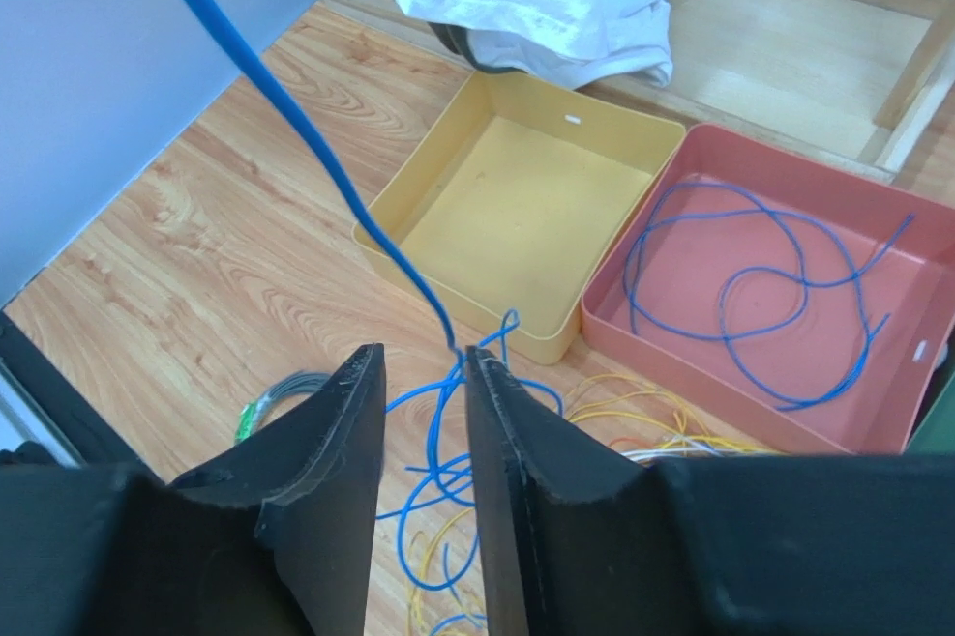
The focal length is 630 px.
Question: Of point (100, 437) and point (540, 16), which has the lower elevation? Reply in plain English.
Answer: Of point (100, 437) and point (540, 16), point (100, 437) is lower.

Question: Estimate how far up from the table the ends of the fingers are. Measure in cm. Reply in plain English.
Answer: The tool tip's height over the table is 31 cm.

